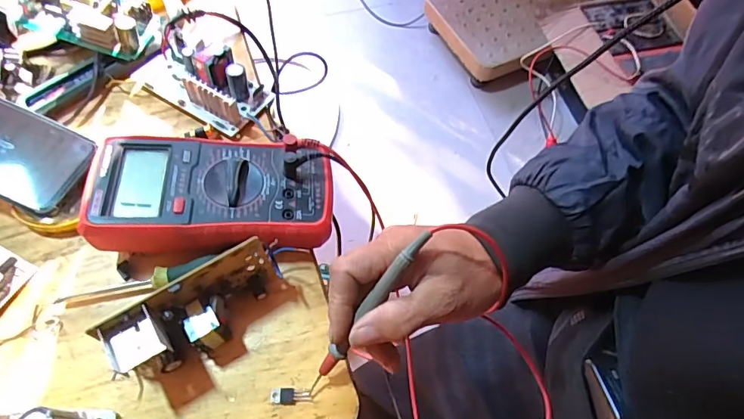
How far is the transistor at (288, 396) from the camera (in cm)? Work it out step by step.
Edges: (270, 396), (312, 396)
Actual span ~ 3.0 cm
Span in the image = 312 - 270 = 42 px
Focal length ~ 450 px
Distance from the camera = focal length * actual span / span in the image = 450 * 3.0 / 42 = 32.1 cm
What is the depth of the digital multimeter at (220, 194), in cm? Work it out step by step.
Edges: (82, 194), (332, 194)
Actual span ~ 19.5 cm
Span in the image = 332 - 82 = 250 px
Distance from the camera = focal length * actual span / span in the image = 450 * 19.5 / 250 = 35.1 cm
